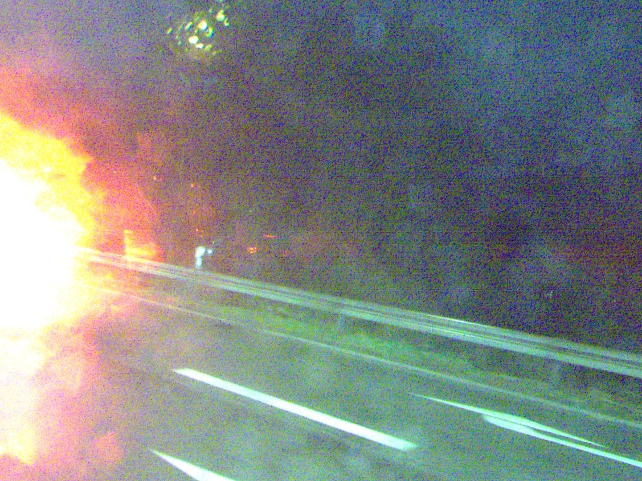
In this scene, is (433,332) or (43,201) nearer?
(433,332)

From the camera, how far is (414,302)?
13.6m

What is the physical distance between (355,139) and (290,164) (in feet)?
12.0

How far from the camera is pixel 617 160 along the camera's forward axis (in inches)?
553

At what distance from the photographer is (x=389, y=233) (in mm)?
16094

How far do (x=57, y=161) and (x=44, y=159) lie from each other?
20.7 inches

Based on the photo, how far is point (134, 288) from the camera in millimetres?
14207

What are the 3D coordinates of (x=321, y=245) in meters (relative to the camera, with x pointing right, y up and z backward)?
(0.05, -0.14, -15.26)

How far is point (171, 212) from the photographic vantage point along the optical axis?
19462 millimetres

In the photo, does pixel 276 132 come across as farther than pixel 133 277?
Yes

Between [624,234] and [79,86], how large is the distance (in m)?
38.9

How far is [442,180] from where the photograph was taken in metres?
16.5

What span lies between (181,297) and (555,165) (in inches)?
739

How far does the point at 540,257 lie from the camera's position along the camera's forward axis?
82.8 ft

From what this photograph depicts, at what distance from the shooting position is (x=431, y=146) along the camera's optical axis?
14.4 meters

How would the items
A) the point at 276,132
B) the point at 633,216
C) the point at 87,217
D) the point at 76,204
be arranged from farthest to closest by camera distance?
the point at 76,204
the point at 87,217
the point at 276,132
the point at 633,216

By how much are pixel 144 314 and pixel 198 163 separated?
11222 mm

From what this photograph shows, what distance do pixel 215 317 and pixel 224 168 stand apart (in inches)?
347

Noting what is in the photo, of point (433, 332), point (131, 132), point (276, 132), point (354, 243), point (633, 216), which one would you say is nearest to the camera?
point (433, 332)

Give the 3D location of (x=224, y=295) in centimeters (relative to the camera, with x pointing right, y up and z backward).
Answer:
(-235, -132, -1440)

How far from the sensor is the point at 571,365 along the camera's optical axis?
774 cm

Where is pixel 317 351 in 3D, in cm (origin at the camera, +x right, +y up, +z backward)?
(-5, -183, -967)

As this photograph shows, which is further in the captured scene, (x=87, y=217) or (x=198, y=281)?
(x=87, y=217)
